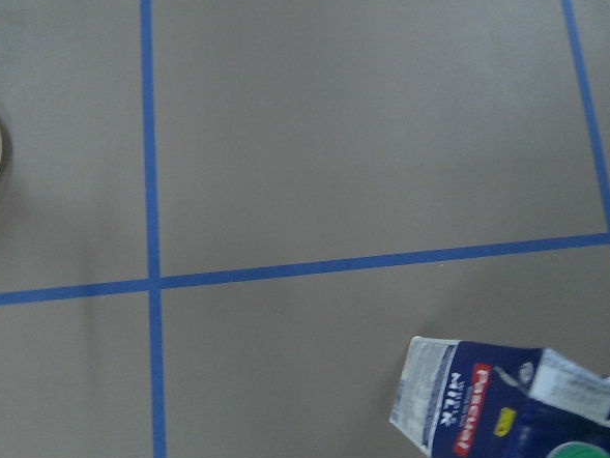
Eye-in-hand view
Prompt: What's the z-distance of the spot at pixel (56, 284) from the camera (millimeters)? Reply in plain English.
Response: In this image, the depth of the spot at pixel (56, 284) is roughly 395 millimeters.

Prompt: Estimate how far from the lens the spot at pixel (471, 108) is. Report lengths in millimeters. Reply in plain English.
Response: The depth at the spot at pixel (471, 108) is 443 millimeters.

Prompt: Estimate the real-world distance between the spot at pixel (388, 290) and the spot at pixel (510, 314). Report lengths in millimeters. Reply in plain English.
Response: From the spot at pixel (388, 290) to the spot at pixel (510, 314) it is 105 millimeters.

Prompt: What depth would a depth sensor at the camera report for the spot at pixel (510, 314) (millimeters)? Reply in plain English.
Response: In camera coordinates, the spot at pixel (510, 314) has a depth of 408 millimeters.

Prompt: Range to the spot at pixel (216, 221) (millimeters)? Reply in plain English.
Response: The spot at pixel (216, 221) appears at a camera distance of 412 millimeters.

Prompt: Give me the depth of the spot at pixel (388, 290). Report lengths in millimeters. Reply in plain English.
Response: The z-distance from the camera to the spot at pixel (388, 290) is 407 millimeters.

